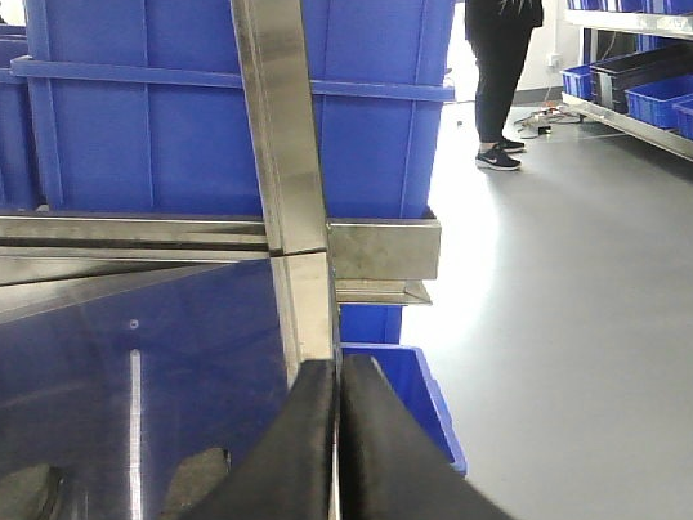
which farther the spot at 351,84 vs the spot at 474,381:
the spot at 474,381
which farther the spot at 541,349 vs the spot at 201,214:
the spot at 541,349
which farther the spot at 219,506 vs the spot at 508,447:
the spot at 508,447
the spot at 201,214 to the spot at 588,460 straight line:
1.3 m
camera range to the spot at 588,460:
1.6 m
distance between the spot at 351,84 and the spot at 474,381:
1.4 m
